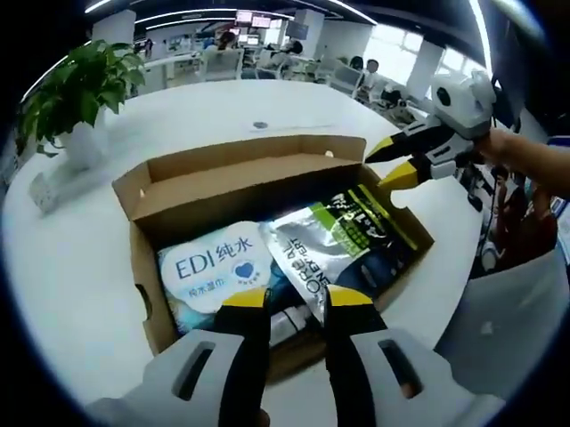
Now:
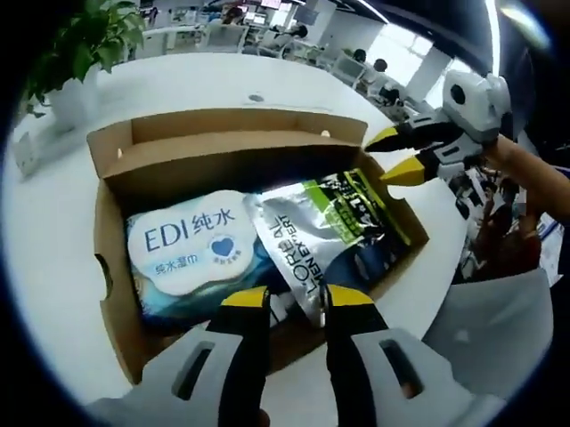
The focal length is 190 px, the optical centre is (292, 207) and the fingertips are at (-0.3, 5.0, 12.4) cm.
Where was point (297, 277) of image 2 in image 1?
[310, 290]
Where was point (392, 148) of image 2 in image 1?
[390, 157]
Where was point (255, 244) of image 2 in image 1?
[271, 265]
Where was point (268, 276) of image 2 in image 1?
[285, 292]
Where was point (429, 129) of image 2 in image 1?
[423, 134]
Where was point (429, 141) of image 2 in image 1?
[425, 146]
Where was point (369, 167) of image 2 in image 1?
[369, 179]
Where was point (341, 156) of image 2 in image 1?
[345, 174]
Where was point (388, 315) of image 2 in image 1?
[400, 318]
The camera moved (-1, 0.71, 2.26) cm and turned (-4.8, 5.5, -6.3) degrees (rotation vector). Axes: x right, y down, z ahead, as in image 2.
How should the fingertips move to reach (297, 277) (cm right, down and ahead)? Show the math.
Match in image 1: (310, 290)
Lens distortion: small
With the camera's turn undone = (310, 290) rotated by (4.8, -5.5, 6.3) degrees = (283, 272)
Shift in x = 283 - 297 = -14 px
Pixels from centre = 283 - 292 = -9 px
Depth = (focal length * move right - pixels from centre * move ahead) / shift = (190 * (-1) - (-9) * 2.26) / (-14) = (-190 - (-20.34)) / (-14) = -169.66 / (-14) = 12.1 cm
Right of the camera ≈ 0.4 cm
Down from the camera ≈ 4.7 cm
From the fingertips = (right, down, depth) - fingertips = (0.4, 4.7, 12.1) - (-0.3, 5.0, 12.4) = (0.7, -0.3, -0.3) cm
Would closing now pinch that exact spot? yes
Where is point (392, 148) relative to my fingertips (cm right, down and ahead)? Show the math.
Match in image 1: (390, 157)
Lens distortion: too large to triangulate
Depth ≈ 20.2 cm
Right of the camera ≈ 12.3 cm
Down from the camera ≈ -7.3 cm
From the fingertips = (right, down, depth) - fingertips = (12.3, -7.3, 20.2) - (-0.3, 5.0, 12.4) = (12.6, -12.3, 7.8) cm
Would closing now pinch that exact spot? no
